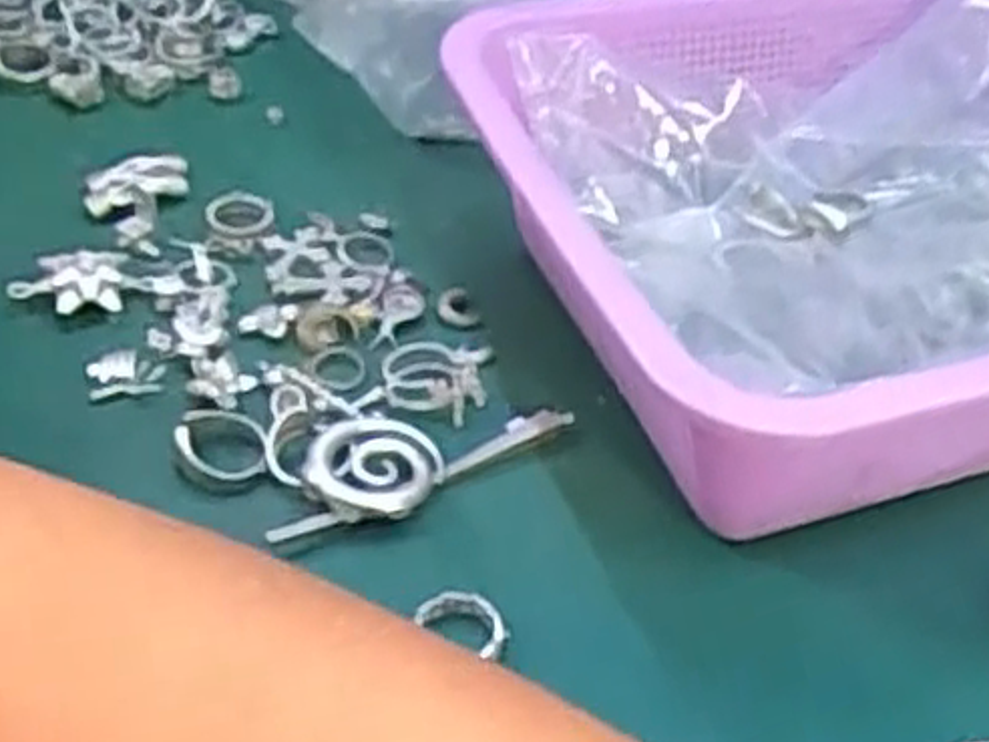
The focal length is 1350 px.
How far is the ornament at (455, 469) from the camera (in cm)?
40.4
